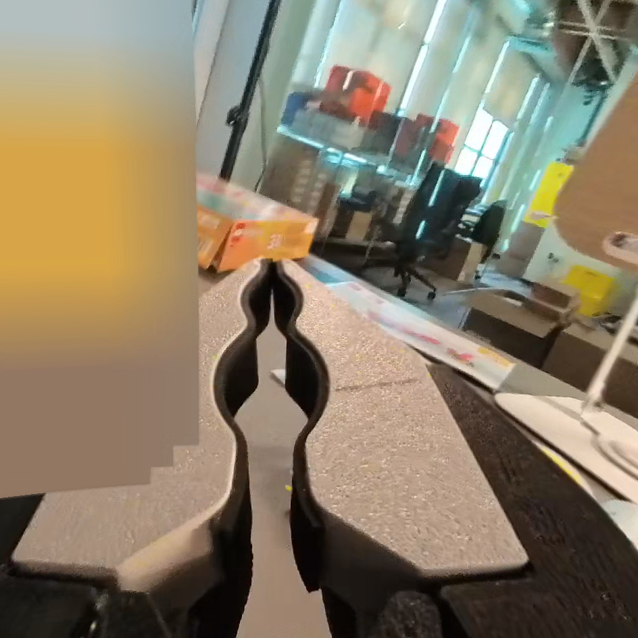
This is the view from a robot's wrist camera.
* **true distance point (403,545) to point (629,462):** 0.5 m
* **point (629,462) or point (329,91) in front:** point (629,462)
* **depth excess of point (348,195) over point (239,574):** 4.7 m
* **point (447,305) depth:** 4.4 m
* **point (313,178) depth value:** 4.1 m
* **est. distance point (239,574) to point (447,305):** 4.3 m
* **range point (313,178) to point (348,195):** 0.9 m
